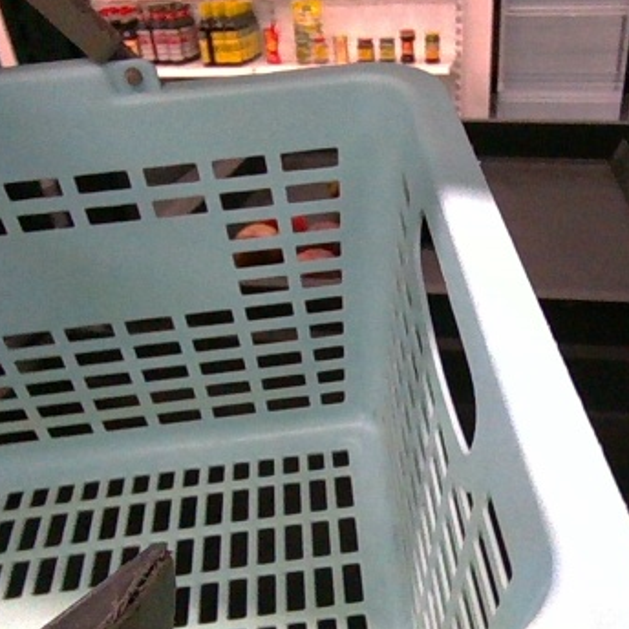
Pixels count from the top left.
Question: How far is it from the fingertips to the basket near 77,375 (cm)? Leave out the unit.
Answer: 33.1

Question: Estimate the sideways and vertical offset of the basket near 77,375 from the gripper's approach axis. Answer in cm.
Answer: left: 18.3 / down: 10.1

